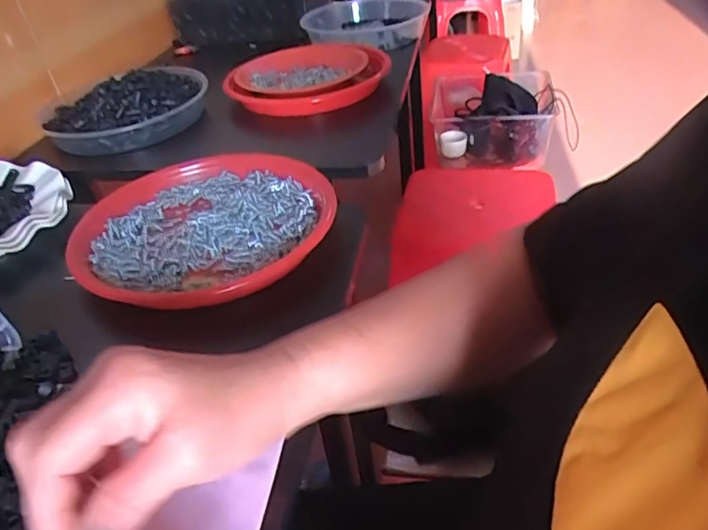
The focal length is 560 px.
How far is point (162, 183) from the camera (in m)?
0.505
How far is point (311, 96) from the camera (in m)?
0.790
